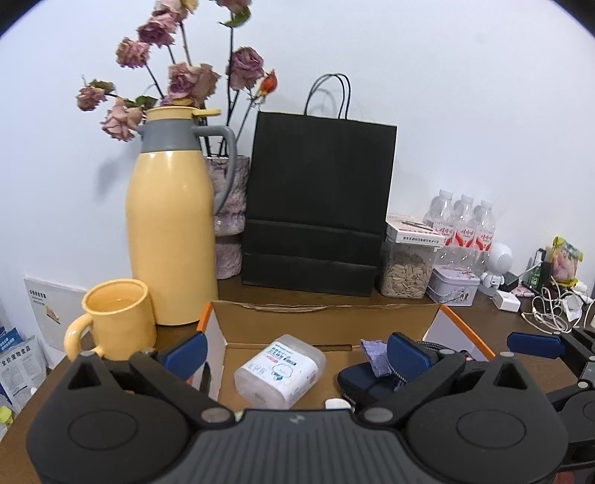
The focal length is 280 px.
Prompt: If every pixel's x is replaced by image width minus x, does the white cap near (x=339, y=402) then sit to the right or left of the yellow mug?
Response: Left.

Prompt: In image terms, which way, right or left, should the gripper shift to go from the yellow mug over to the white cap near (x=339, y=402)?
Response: Right.

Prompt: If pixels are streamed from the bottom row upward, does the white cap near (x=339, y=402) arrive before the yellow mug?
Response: Yes.

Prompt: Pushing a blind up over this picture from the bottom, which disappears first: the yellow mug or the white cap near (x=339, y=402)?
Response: The white cap.

